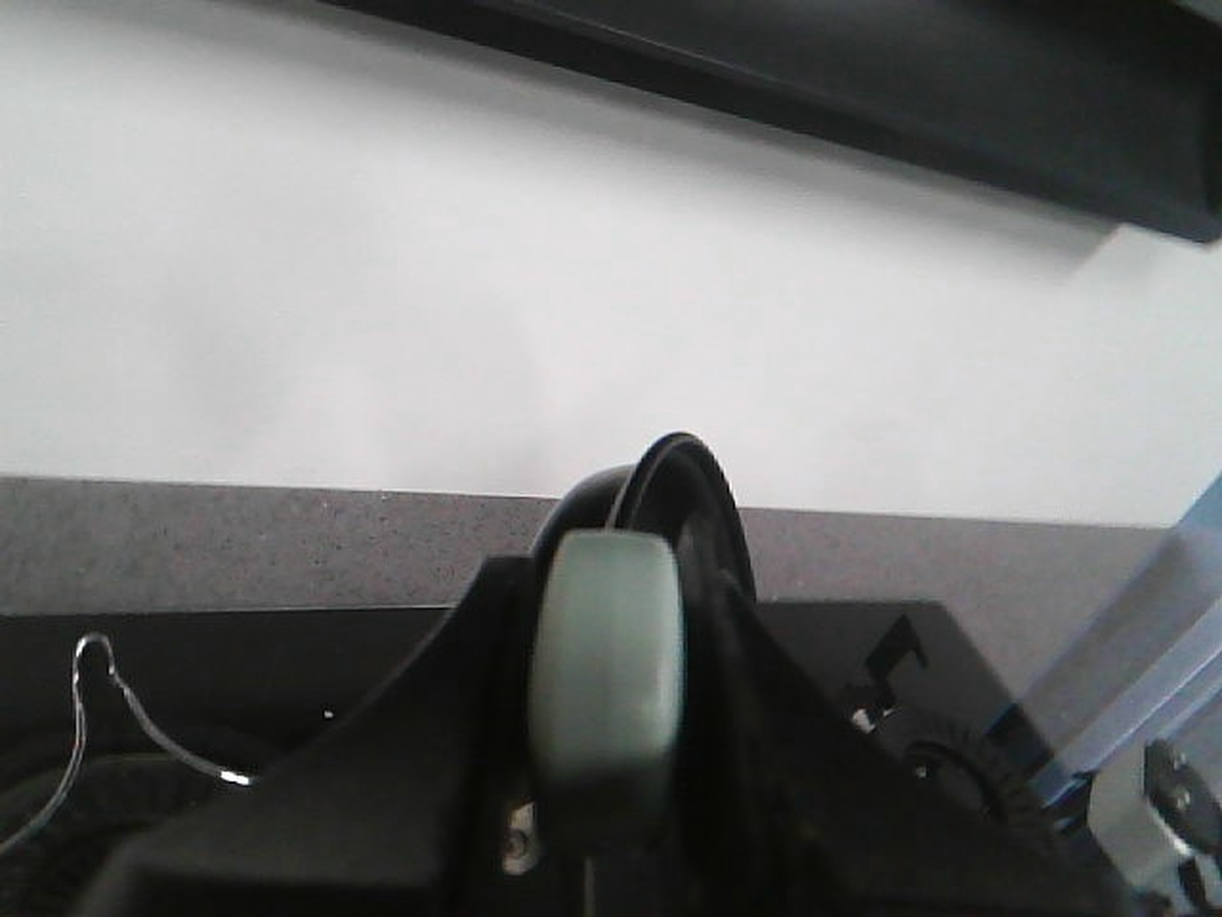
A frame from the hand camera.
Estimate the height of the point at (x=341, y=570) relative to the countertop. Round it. About 0 centimetres
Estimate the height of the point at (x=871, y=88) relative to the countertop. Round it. About 34 centimetres
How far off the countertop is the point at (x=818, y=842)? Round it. About 36 centimetres
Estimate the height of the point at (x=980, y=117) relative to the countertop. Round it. About 34 centimetres
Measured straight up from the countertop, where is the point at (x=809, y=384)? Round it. About 13 centimetres
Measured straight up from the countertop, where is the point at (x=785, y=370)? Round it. About 14 centimetres
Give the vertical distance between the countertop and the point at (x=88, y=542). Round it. About 0 centimetres
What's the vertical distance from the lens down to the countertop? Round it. About 41 centimetres
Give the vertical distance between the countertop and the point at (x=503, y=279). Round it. About 17 centimetres
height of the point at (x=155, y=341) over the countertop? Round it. About 10 centimetres
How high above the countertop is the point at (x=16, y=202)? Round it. About 17 centimetres
